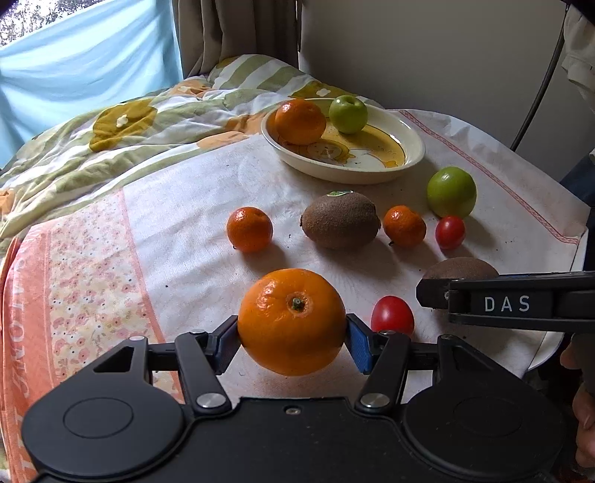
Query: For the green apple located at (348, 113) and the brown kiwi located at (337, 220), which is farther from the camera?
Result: The farther one is the green apple.
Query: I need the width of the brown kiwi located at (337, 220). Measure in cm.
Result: Roughly 6.4 centimeters.
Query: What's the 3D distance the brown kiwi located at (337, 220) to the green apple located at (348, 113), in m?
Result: My estimate is 0.195 meters.
